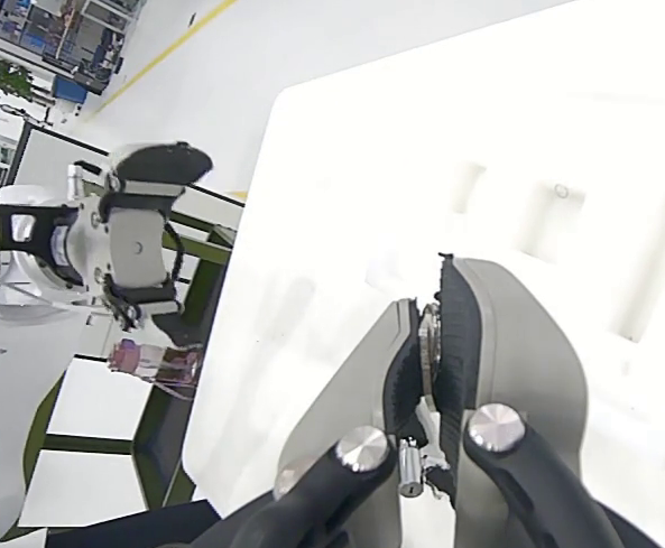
closest to cam between the point at column 320, row 539 and the point at column 398, row 94?
It looks like the point at column 320, row 539 is nearer.

which one closer to camera, the point at column 260, row 302 or the point at column 367, row 228?
Going with the point at column 367, row 228.

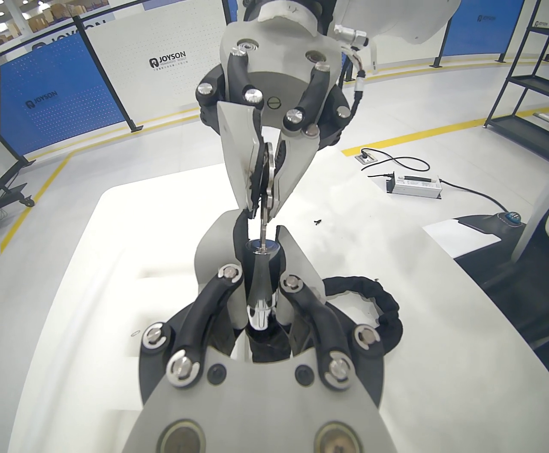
closest to cam between the lock at column 260, row 283 and the point at column 193, row 7?
It looks like the lock at column 260, row 283 is nearer.

which one closer to camera, the point at column 127, row 157 or the point at column 151, row 277?
Going with the point at column 151, row 277.

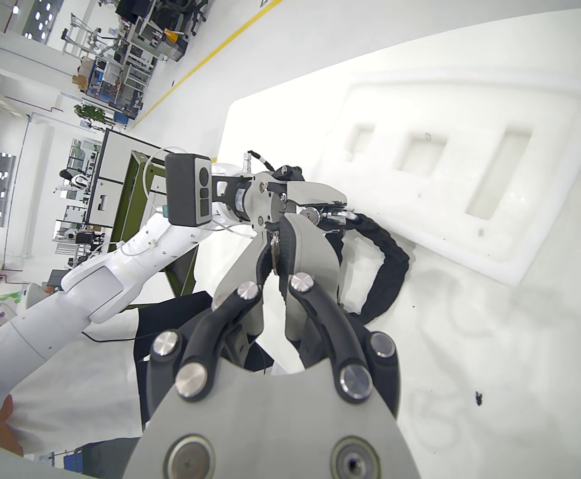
closest to cam between the point at column 202, row 414 and the point at column 116, row 70?
It looks like the point at column 202, row 414 is nearer.

which one closer to camera, the point at column 80, row 66 or the point at column 380, row 80?
Going with the point at column 380, row 80.

